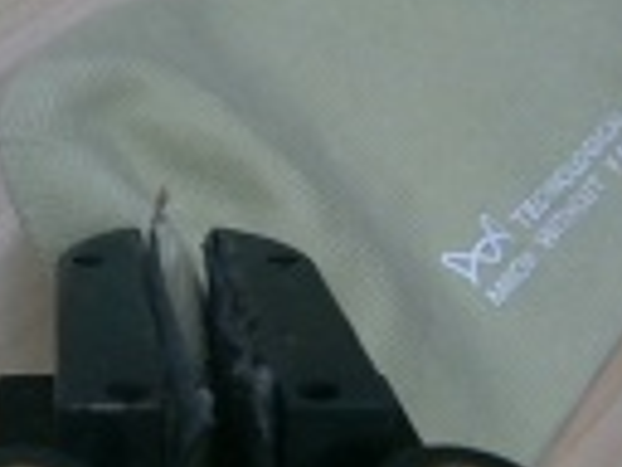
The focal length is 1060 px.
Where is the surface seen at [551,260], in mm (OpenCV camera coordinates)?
(33, 4, 159)

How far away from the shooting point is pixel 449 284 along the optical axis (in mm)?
148

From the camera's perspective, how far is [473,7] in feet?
0.592

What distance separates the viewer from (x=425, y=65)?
0.172 m

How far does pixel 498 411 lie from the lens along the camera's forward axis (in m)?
0.139

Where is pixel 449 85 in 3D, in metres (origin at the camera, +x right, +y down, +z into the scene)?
(0.020, -0.023, 0.171)

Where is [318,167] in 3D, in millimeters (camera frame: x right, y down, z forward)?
(0, -9, 144)

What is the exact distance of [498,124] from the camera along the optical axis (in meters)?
0.170

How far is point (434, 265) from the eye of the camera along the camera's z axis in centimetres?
14.8

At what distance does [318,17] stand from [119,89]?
54mm

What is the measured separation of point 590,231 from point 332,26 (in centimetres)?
4.9

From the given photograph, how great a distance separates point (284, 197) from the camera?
125 mm

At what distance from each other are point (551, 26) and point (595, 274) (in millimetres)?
44

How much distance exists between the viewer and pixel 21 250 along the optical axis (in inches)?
5.42

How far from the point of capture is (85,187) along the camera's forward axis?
0.117 metres

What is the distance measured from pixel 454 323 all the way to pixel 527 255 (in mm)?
21
